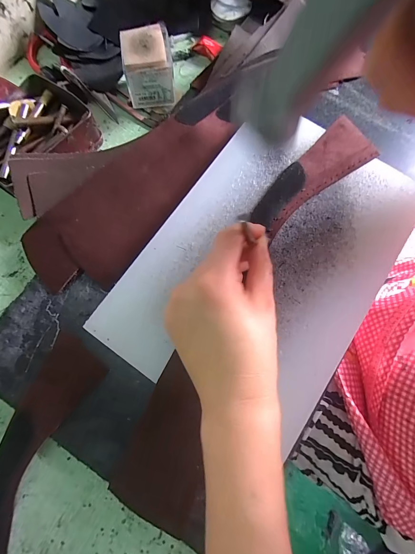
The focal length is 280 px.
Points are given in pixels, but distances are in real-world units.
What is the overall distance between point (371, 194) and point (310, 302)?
0.129 m

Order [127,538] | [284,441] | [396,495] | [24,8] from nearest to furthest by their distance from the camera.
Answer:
[284,441] < [127,538] < [396,495] < [24,8]

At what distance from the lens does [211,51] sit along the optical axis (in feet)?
1.209

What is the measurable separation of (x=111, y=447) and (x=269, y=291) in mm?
195

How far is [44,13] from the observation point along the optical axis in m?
0.345

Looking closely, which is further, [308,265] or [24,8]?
[24,8]

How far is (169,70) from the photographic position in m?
0.316

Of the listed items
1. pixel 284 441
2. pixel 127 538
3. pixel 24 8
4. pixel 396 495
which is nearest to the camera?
pixel 284 441

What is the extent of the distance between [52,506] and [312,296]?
0.303 m

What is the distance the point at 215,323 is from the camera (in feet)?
0.546

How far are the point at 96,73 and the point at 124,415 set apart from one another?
40.2cm

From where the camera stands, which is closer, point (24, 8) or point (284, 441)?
point (284, 441)

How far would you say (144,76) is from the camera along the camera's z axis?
12.52 inches

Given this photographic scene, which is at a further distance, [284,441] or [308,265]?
[308,265]

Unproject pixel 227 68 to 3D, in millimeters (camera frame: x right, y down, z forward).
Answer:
(23, -237, 325)

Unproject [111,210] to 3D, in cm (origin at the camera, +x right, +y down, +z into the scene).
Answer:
(-9.8, -6.7, 28.9)

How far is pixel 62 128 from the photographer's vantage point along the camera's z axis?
311 millimetres

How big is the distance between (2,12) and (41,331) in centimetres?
37.7

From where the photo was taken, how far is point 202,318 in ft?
0.553

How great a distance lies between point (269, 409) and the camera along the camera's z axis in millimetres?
170

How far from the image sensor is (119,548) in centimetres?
25.3

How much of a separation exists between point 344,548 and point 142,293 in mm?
1098

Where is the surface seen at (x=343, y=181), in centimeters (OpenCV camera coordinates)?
(13.5, -9.4, 28.3)
